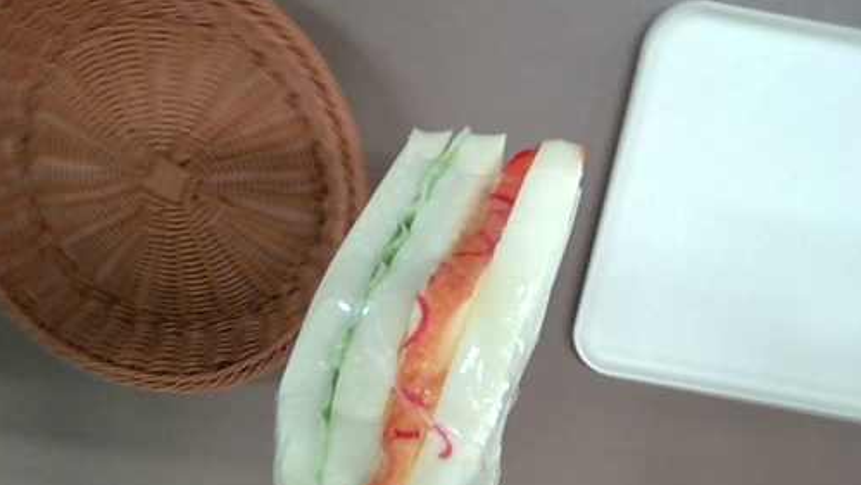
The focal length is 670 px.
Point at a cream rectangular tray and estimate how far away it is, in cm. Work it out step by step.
Position in the image: (799, 245)
Edge pixels: (785, 405), (854, 32)
Apparent span = √((854 − 785)² + (405 − 32)²) = 379 px
Actual span ≈ 27.3 cm
Distance = focal length × actual span / apparent span = 670 × 27.3 / 379 = 48.3 cm
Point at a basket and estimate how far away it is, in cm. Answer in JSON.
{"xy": [147, 159], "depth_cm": 46.9}
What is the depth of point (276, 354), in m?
0.472
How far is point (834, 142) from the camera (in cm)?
45.8
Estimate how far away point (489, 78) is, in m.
0.457
